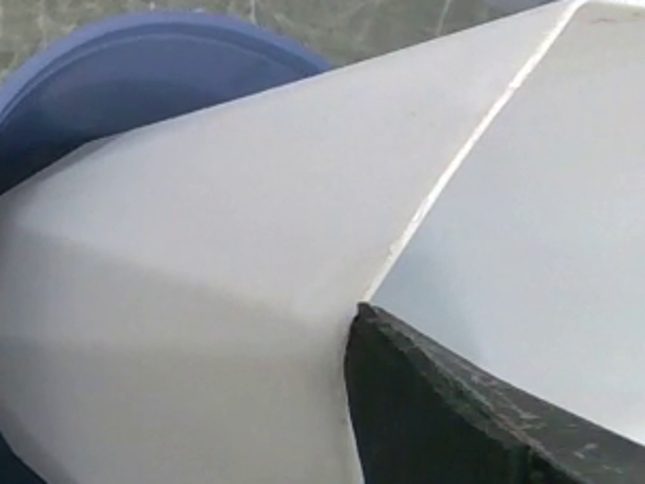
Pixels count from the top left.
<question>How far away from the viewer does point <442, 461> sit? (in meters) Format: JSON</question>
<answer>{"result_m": 0.109}</answer>
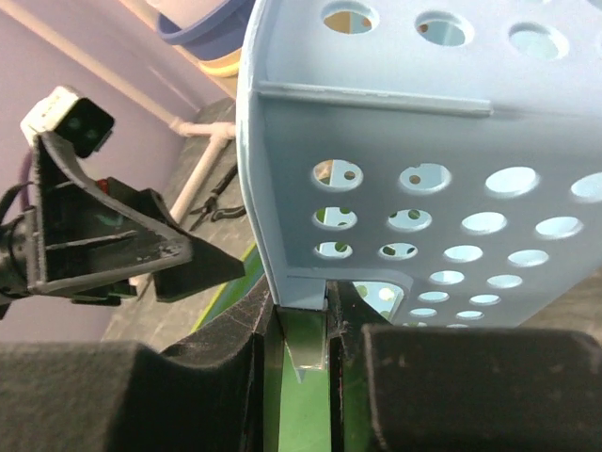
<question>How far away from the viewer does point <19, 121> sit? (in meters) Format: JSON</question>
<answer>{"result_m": 0.760}</answer>
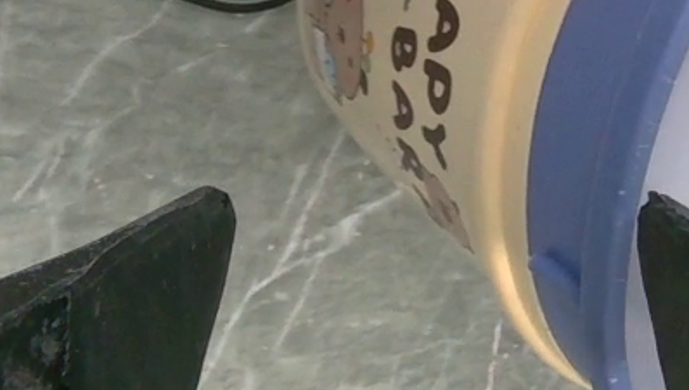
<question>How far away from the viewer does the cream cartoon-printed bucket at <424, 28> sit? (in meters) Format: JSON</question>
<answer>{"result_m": 0.231}</answer>
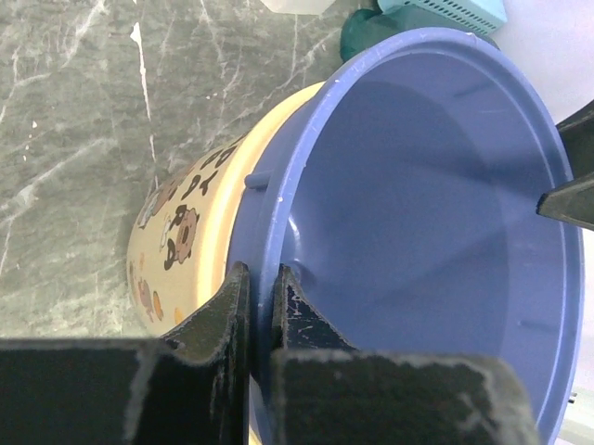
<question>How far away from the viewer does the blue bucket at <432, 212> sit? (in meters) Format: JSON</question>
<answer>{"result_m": 0.283}</answer>
